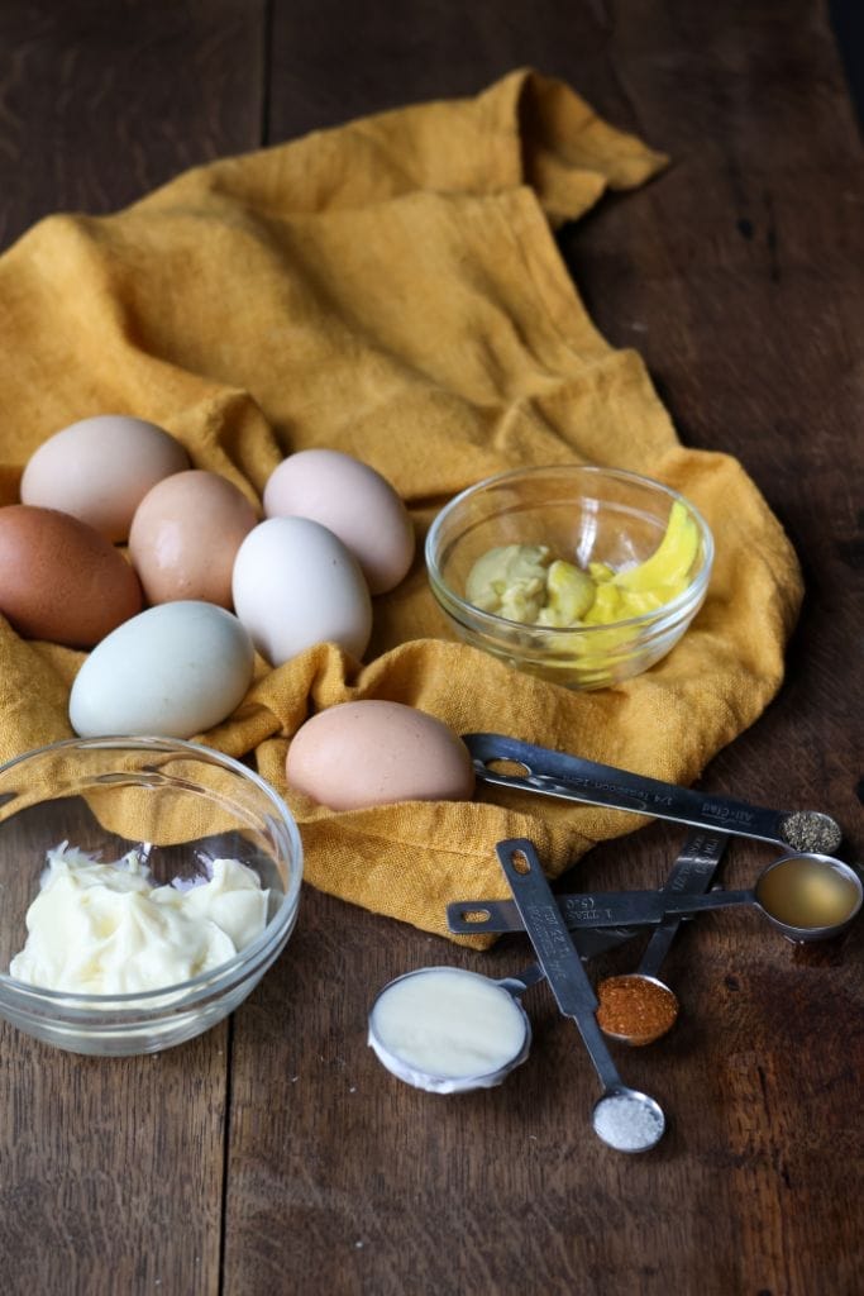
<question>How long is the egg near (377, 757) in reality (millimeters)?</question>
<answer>About 54 millimeters</answer>
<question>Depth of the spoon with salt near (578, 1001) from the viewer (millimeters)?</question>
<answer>About 622 millimeters</answer>
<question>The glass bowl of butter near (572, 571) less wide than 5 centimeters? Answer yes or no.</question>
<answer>No</answer>
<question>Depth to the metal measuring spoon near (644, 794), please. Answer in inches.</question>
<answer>About 27.1 inches</answer>
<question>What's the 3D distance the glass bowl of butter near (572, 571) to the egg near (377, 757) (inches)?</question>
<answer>About 5.2 inches</answer>
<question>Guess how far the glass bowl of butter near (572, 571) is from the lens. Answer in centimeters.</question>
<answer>About 77.7 centimeters</answer>
